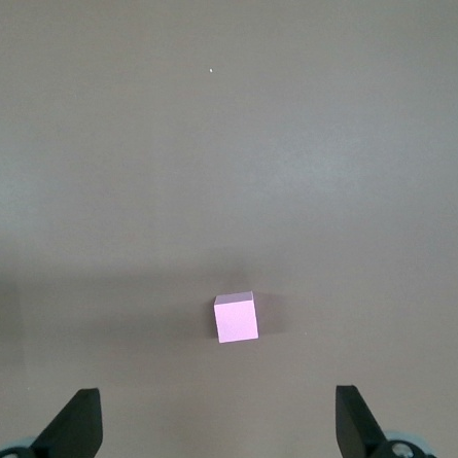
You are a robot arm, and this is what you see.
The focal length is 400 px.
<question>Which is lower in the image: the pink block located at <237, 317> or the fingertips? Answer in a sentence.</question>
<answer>The fingertips are lower in the image.</answer>
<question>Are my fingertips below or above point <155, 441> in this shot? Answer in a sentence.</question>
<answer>The fingertips appear above point <155, 441> in the shot.</answer>
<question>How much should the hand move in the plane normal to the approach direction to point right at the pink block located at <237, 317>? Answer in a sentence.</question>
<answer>It's 0.1 inches to the right and 3.8 inches down in the gripper's frame.</answer>
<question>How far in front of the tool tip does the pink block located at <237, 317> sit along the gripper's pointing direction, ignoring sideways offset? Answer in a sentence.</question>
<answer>It's 17.0 inches.</answer>
